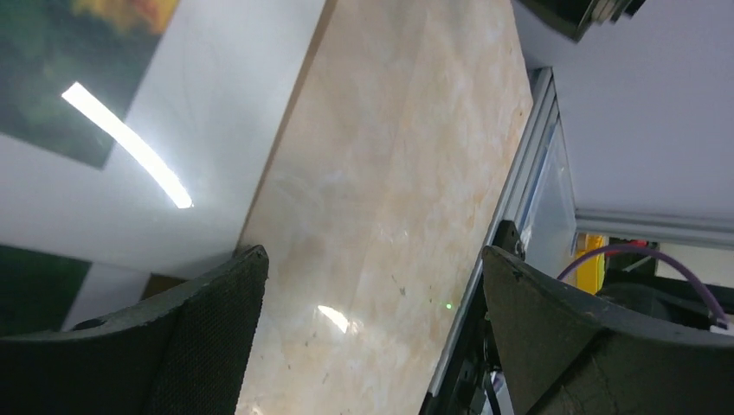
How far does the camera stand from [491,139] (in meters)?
0.330

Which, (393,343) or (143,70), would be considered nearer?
(143,70)

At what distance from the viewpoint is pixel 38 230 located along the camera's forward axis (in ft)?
0.318

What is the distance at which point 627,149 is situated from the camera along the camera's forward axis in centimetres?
50.2

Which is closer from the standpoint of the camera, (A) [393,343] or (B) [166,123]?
(B) [166,123]

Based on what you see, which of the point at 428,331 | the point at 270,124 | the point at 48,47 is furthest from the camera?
the point at 428,331

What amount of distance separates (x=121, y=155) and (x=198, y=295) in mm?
51

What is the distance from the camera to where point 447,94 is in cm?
26.1

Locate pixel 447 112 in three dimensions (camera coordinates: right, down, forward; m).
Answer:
(0.053, -0.067, 0.265)

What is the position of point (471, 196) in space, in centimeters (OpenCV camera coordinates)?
(8.1, -0.9, 30.8)

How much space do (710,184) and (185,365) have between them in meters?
0.638

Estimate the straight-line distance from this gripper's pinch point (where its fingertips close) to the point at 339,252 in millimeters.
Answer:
45

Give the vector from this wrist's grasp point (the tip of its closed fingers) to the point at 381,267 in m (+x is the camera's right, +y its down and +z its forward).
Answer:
(0.005, 0.016, 0.069)

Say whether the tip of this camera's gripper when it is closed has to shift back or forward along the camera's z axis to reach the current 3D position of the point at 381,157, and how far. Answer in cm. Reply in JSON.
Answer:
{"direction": "forward", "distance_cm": 6.0}

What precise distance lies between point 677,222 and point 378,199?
56.6cm

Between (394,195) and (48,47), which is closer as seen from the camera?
(48,47)

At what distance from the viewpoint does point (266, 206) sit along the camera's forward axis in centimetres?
15.3

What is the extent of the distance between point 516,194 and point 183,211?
340 mm

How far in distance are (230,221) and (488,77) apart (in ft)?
0.849

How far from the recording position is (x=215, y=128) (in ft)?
0.433

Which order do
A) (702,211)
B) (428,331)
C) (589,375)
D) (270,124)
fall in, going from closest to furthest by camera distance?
(589,375)
(270,124)
(428,331)
(702,211)

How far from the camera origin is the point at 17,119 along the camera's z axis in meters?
0.092

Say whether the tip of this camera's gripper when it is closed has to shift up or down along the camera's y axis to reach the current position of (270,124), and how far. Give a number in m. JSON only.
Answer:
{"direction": "up", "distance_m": 0.053}

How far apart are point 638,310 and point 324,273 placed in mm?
224

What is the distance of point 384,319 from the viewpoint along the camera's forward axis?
0.227 meters

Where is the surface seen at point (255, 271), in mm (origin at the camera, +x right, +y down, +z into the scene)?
(-43, 23, 136)

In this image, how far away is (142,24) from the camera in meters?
0.111
